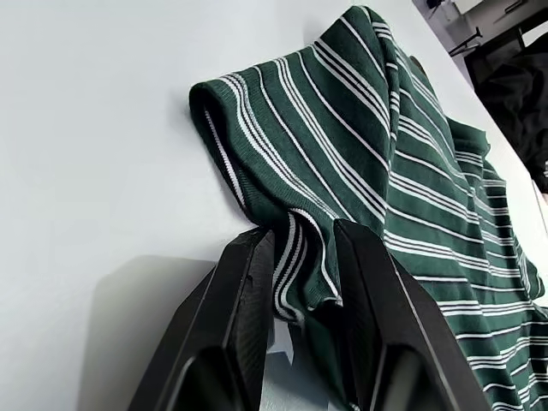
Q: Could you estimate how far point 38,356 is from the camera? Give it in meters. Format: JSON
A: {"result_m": 0.065}
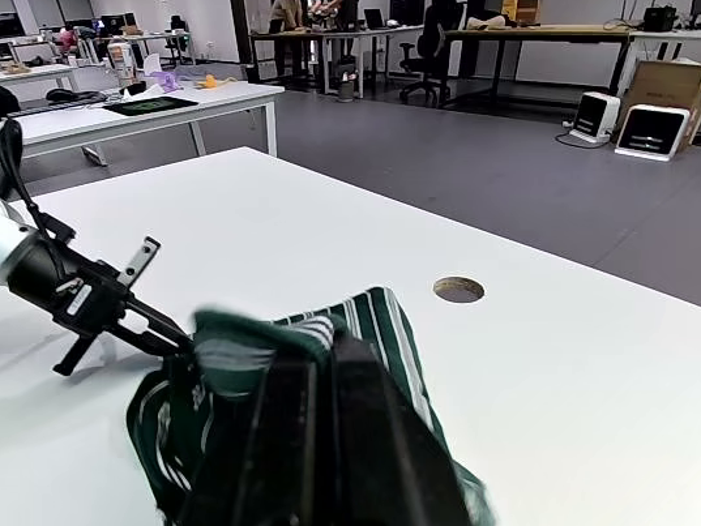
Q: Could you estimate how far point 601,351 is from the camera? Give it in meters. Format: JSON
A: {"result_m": 0.333}
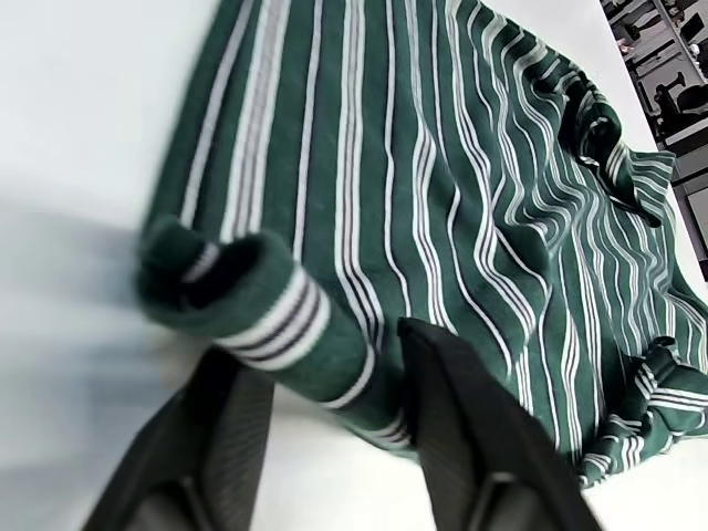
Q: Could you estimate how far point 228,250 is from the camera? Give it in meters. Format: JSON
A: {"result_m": 0.065}
